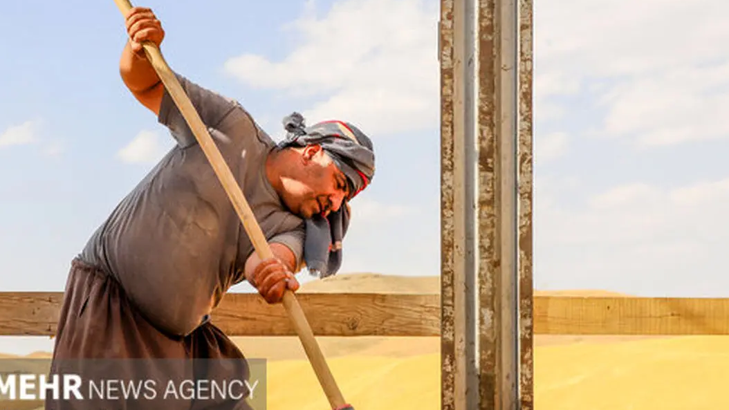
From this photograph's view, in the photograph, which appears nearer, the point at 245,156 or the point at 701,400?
the point at 245,156

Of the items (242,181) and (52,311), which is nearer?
(242,181)

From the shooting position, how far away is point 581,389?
12.3 ft

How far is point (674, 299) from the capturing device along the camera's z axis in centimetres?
269

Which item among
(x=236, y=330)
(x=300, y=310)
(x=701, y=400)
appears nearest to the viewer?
(x=300, y=310)

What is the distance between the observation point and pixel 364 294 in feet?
9.15

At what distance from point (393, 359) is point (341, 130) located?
231 cm

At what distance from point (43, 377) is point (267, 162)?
4.16 ft

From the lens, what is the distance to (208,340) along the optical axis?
2.31 meters

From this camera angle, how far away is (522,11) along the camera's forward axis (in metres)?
2.15

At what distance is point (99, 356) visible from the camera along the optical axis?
215 cm

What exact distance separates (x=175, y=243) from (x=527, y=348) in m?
1.01

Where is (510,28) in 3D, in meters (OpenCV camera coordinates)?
(0.40, -0.48, 2.14)

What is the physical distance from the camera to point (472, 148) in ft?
7.08

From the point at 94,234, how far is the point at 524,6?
1361 millimetres

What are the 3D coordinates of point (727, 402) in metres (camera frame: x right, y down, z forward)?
(1.69, 0.92, 3.58)

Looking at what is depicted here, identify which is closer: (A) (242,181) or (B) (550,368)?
(A) (242,181)

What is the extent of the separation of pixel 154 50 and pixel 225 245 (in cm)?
55

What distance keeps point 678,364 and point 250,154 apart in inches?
108

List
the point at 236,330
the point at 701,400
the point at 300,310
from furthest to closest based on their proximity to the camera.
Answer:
the point at 701,400, the point at 236,330, the point at 300,310

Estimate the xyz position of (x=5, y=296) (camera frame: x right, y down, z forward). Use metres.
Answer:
(-1.34, 0.34, 2.97)

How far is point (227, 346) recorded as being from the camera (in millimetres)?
2344

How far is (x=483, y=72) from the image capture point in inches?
84.5
